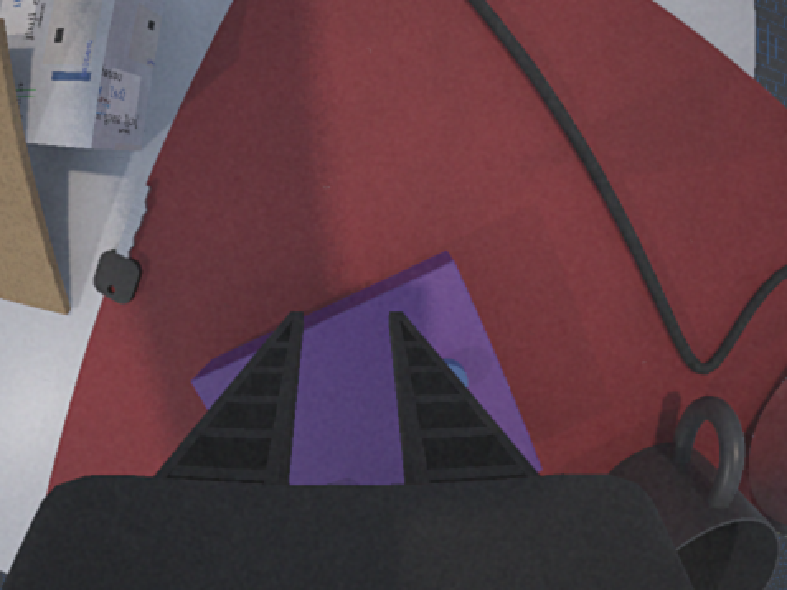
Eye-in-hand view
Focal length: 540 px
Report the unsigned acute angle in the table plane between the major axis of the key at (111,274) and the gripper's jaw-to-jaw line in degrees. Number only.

65

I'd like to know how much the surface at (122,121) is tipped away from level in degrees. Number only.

90

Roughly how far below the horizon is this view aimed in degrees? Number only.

77

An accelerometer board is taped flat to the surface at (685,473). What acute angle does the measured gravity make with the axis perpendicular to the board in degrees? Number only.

89

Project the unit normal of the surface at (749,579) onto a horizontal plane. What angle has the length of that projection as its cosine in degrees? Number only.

0

